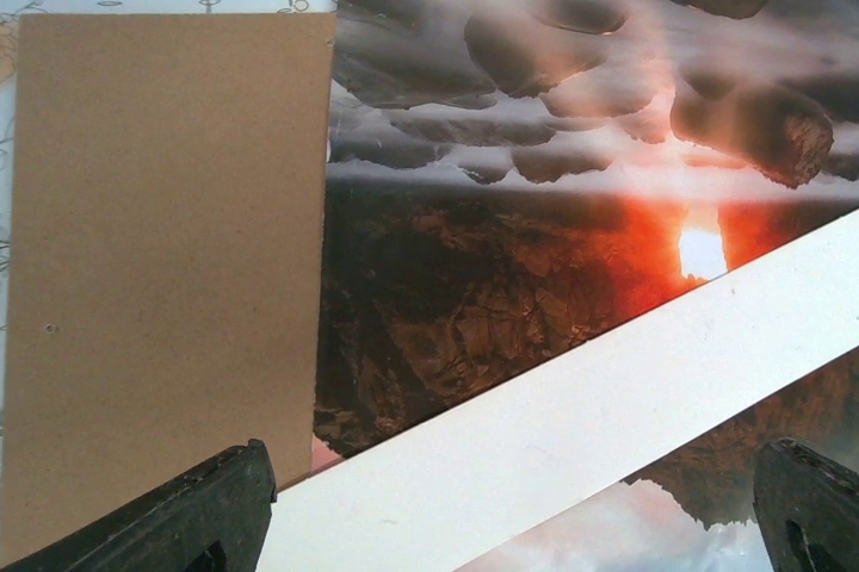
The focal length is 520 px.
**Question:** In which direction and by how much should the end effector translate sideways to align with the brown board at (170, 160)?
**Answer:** 12.6 cm left.

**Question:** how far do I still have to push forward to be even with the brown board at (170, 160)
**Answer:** Approximately 11.7 cm.

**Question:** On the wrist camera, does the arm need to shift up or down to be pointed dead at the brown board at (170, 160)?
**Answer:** Up.

